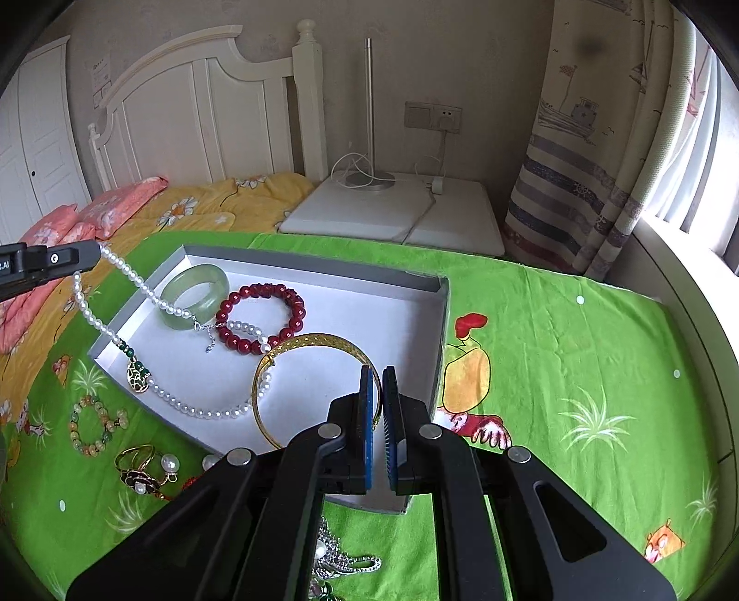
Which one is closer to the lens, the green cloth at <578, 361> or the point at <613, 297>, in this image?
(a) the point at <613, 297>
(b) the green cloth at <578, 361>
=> (b)
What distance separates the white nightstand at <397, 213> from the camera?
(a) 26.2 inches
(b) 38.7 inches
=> (a)
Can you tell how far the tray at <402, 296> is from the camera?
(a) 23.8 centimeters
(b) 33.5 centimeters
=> (a)
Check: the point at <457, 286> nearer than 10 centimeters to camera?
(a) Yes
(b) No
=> (b)
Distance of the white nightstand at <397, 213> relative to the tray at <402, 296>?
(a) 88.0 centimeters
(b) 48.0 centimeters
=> (b)
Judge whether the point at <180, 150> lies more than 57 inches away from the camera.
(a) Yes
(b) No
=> (b)
